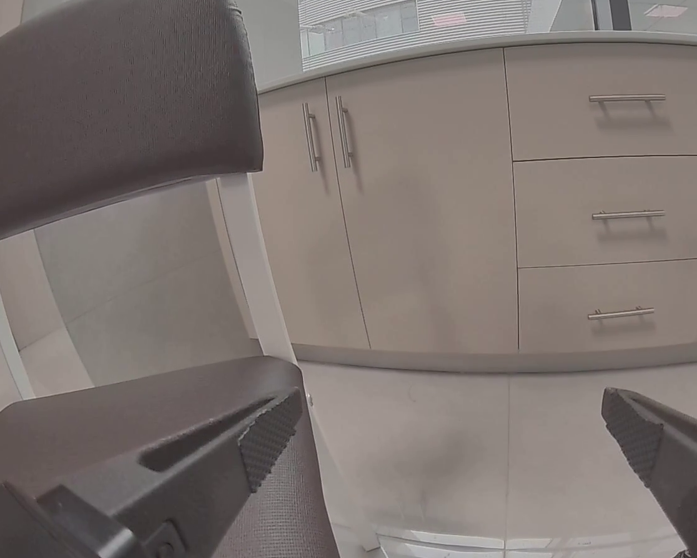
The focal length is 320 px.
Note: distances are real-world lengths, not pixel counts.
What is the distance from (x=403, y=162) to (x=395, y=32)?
87.2 centimetres

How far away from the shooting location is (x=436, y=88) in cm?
53.6

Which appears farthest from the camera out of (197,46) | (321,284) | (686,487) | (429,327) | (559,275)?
(321,284)

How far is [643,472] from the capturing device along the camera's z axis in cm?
5.5

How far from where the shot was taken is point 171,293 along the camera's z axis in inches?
32.01

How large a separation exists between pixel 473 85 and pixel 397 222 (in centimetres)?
32.1

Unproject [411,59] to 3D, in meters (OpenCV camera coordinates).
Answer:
(0.099, -0.422, 0.535)

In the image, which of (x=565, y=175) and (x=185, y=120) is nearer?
(x=185, y=120)

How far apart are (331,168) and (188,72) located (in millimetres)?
481

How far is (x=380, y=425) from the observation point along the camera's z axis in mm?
752

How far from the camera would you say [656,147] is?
0.383 meters

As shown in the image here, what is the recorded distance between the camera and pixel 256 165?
0.908 feet

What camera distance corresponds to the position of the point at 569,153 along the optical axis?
1.540 ft

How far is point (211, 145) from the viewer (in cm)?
25.6

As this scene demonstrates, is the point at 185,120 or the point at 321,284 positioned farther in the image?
the point at 321,284

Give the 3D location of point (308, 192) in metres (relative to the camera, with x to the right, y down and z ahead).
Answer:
(-0.097, -0.196, 0.750)

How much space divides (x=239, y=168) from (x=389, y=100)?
439 millimetres

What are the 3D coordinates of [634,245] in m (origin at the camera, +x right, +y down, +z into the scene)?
(0.556, -0.054, 0.473)

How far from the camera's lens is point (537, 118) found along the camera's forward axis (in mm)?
473

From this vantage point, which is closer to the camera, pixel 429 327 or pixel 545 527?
pixel 545 527

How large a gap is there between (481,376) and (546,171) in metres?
0.564

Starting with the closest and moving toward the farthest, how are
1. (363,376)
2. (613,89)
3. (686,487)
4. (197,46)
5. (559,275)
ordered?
1. (686,487)
2. (197,46)
3. (613,89)
4. (559,275)
5. (363,376)

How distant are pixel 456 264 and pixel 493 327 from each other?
0.573ft
